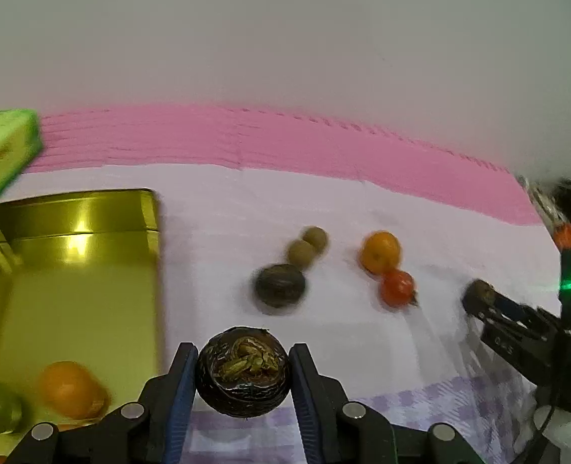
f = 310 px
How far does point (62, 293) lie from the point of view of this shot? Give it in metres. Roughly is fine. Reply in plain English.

The range from the camera to point (62, 293) is 0.19 metres.

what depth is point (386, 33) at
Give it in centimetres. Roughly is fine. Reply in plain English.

Point (386, 33) lies at roughly 37 centimetres from the camera.

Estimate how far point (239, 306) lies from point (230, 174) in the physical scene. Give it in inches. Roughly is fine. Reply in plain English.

Measured point to point, point (230, 174) and point (239, 306) are 6 inches apart.

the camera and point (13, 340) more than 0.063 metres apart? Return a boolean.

true

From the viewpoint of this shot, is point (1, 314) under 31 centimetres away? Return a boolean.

true

